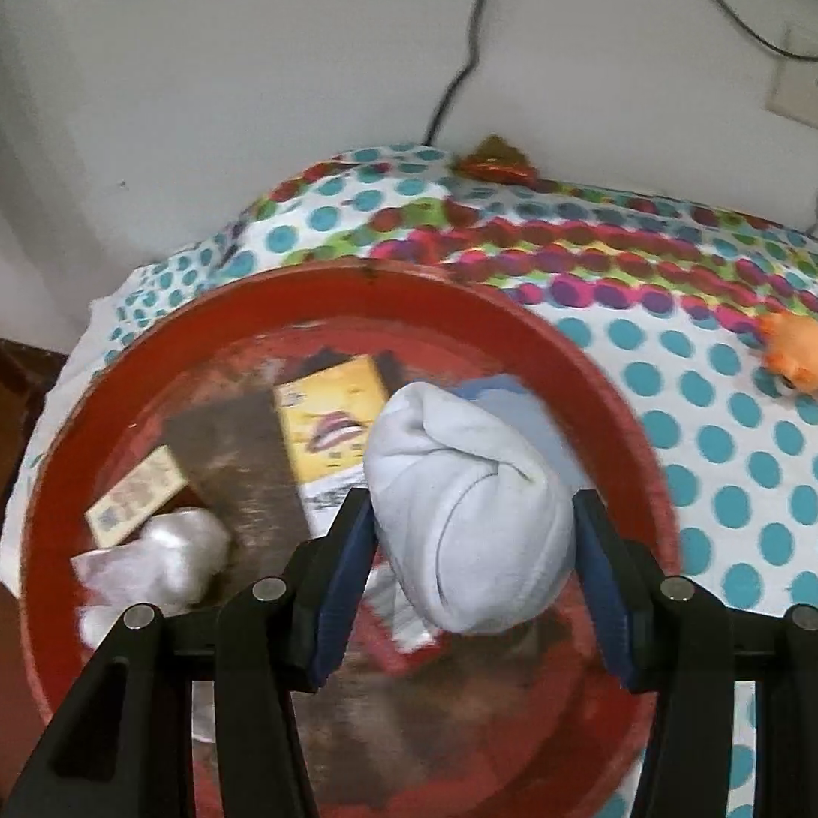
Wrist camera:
Query: Point to the rolled sock, then give the depth in centimetres. Don't guess: give "None" if it isn't shown.
Result: 469,511, 9.7cm
Query: Where in the image do you see a red tray, and how far from the camera (in centimetres)? Don't guess: give "None" if it isn't shown.
Result: 596,391, 20.2cm
